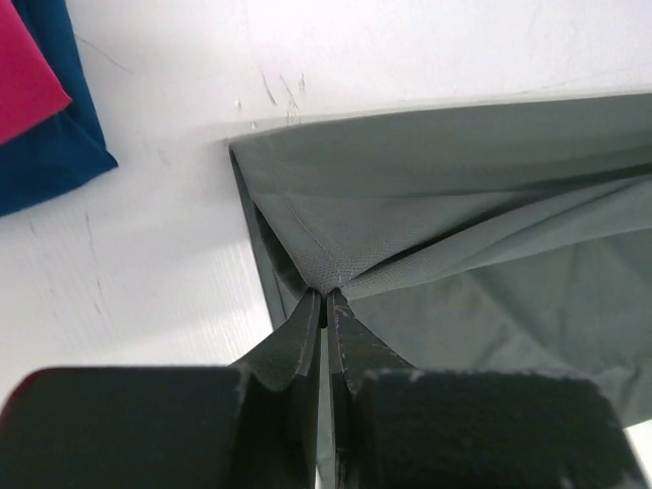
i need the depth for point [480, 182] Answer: About 27 centimetres.
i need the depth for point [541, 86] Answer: About 27 centimetres.
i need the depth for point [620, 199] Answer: About 30 centimetres.
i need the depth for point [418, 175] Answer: About 26 centimetres.
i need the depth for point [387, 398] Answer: About 3 centimetres.
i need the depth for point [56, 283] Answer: About 23 centimetres.
